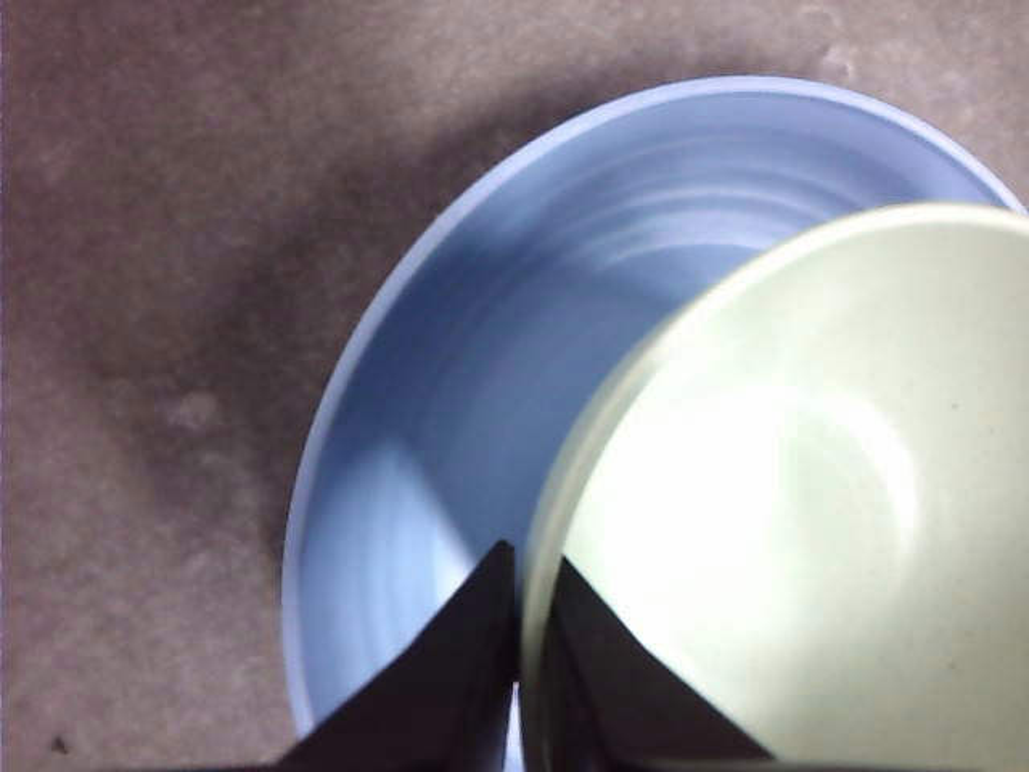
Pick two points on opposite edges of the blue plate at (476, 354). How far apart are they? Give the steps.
Physical span: about 14.7 cm
Opposite edges: (288, 532), (877, 101)
Span in the image = sqrt((877 - 288)^2 + (532 - 101)^2) = 730 px
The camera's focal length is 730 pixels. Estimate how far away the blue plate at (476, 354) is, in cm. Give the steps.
Depth = focal length * physical span / span in the image = 730 * 14.7 / 730 = 14.7 cm
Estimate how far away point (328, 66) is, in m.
0.15
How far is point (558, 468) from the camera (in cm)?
10.0
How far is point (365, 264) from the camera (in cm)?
15.5
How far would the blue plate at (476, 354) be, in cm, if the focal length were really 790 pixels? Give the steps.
Depth = focal length * physical span / span in the image = 790 * 14.7 / 730 = 15.9 cm
